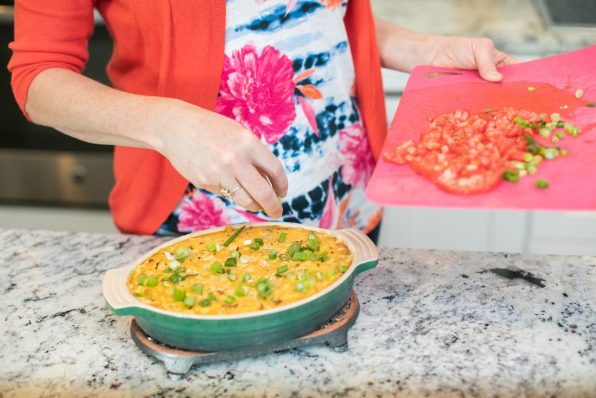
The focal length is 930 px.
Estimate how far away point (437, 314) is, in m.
1.019
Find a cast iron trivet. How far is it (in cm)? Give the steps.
Pixel: (190, 358)
Edges: (146, 353), (354, 321)
Span in the image = √((354 - 146)² + (353 - 321)²) = 210 px
Real span ≈ 21.2 cm
Depth = focal length × real span / span in the image = 930 × 21.2 / 210 = 93.9 cm
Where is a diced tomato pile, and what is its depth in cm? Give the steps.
Pixel: (469, 148)
Edges: (387, 159), (543, 123)
Span in the image = √((543 - 387)² + (159 - 123)²) = 160 px
Real span ≈ 17.2 cm
Depth = focal length × real span / span in the image = 930 × 17.2 / 160 = 100.0 cm
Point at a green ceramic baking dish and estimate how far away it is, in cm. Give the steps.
Pixel: (240, 323)
Edges: (116, 313), (376, 263)
Span in the image = √((376 - 116)² + (313 - 263)²) = 265 px
Real span ≈ 26.1 cm
Depth = focal length × real span / span in the image = 930 × 26.1 / 265 = 91.6 cm
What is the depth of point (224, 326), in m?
0.899
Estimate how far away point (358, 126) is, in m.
1.317
